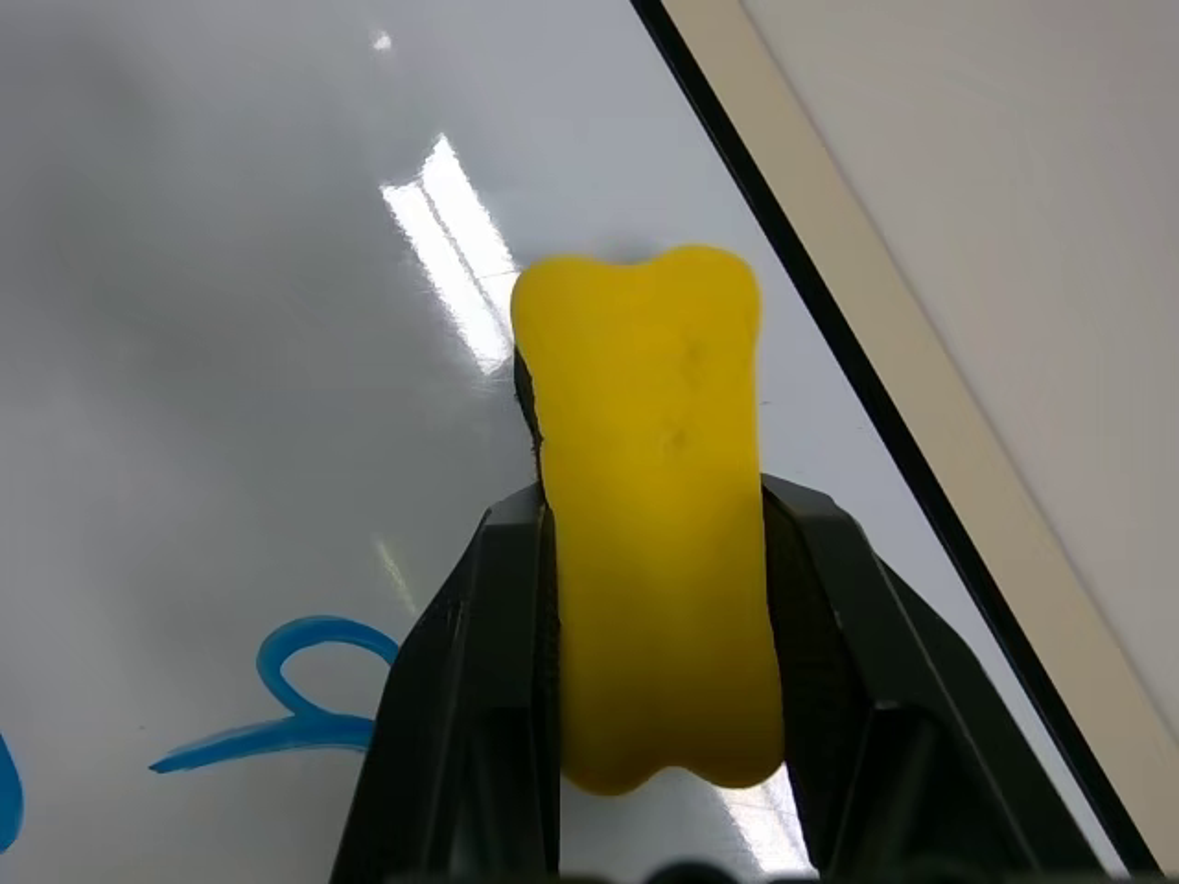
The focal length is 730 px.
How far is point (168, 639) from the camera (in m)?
0.111
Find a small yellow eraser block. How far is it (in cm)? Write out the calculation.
Position in the image: (636, 350)
Edges: (633, 265), (661, 767)
Size in pixels = √((661 − 633)² + (767 − 265)²) = 503 px
Actual size ≈ 6.0 cm
Depth = focal length × actual size ÷ size in pixels = 730 × 6.0 ÷ 503 = 8.7 cm
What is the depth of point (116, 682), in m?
0.111
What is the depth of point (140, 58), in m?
0.117
